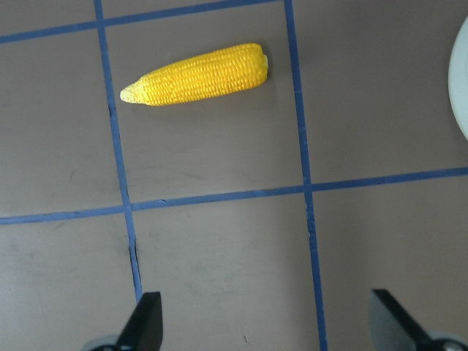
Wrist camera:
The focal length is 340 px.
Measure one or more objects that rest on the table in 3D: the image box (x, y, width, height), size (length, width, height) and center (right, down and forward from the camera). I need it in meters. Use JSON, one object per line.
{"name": "yellow corn cob", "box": [120, 43, 148, 63], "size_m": [0.175, 0.048, 0.047], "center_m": [-0.049, -0.113, 0.407]}

